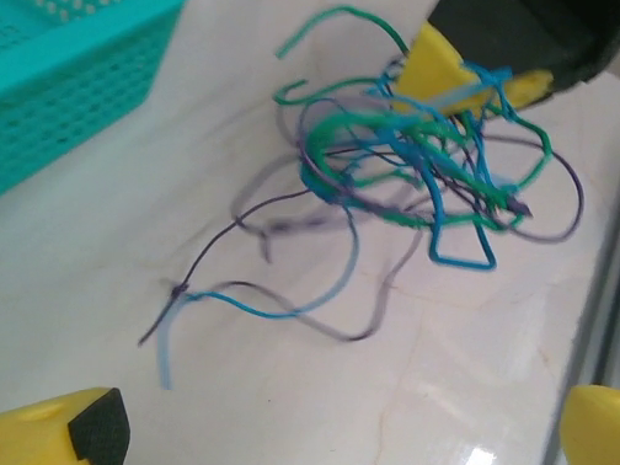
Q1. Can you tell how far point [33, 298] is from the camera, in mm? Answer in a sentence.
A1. The range from the camera to point [33, 298] is 243 mm.

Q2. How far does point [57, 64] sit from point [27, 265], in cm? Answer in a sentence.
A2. Point [27, 265] and point [57, 64] sit about 11.1 cm from each other.

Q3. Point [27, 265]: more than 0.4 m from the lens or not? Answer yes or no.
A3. no

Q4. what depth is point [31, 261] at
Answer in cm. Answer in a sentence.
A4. Point [31, 261] has a depth from the camera of 25.4 cm.

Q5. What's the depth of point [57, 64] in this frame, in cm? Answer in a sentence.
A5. Point [57, 64] lies at roughly 19.2 cm from the camera.

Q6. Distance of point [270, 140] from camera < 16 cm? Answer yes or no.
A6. no

